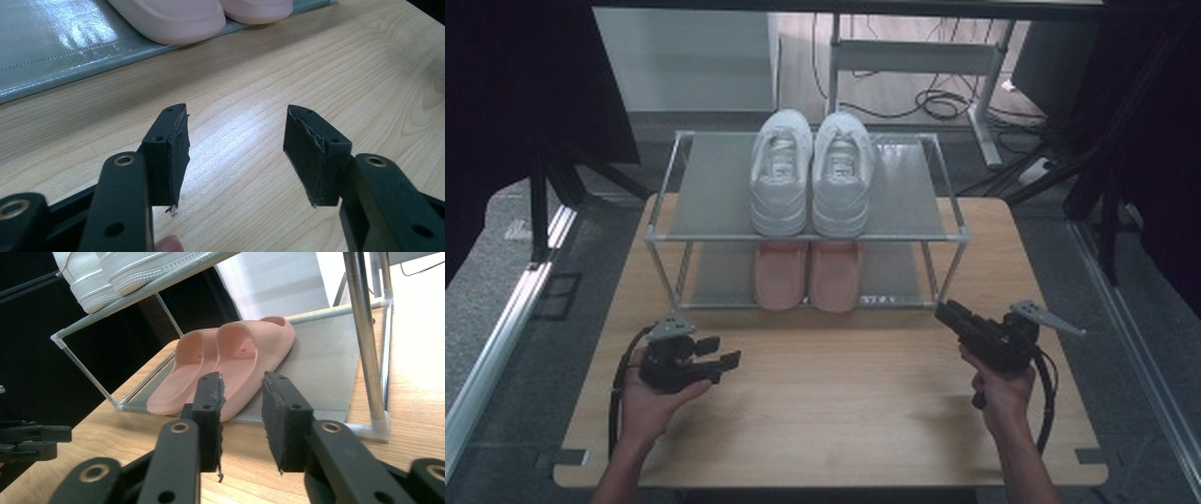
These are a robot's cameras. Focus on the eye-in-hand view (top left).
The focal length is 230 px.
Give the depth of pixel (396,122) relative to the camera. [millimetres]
248 millimetres
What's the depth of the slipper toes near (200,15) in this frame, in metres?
0.204 metres
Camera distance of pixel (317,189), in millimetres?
85 millimetres
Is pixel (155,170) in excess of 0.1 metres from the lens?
no
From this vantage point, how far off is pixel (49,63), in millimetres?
179 millimetres
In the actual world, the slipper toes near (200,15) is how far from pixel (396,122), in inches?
9.3 inches
